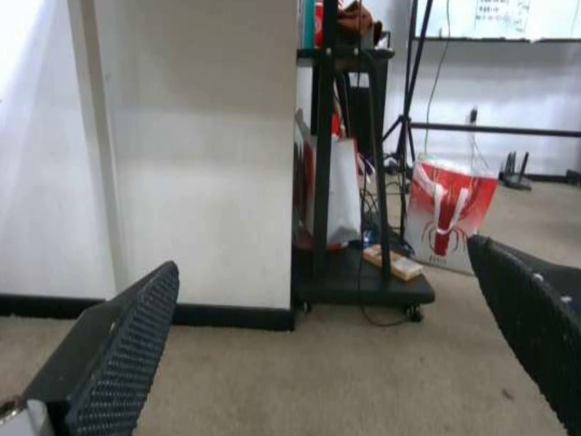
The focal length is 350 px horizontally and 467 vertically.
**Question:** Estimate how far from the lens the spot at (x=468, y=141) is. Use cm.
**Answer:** 285.3

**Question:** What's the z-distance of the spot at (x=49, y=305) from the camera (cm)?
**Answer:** 94.0

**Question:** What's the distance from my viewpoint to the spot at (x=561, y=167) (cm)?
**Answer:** 289.4

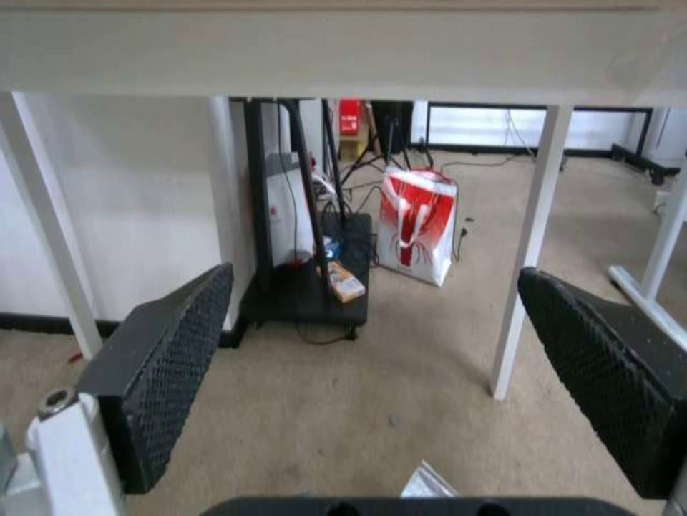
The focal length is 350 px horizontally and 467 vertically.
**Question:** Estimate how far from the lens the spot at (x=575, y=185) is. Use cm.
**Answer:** 227.9

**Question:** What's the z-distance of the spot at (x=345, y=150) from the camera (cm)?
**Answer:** 250.9

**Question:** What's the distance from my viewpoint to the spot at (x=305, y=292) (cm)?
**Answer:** 118.7

